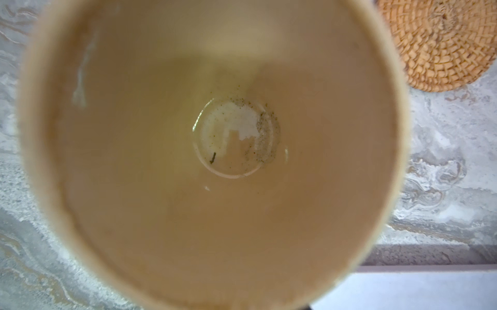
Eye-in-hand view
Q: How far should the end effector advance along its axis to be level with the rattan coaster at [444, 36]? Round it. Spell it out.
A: Nine centimetres.
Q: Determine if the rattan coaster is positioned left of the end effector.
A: No.
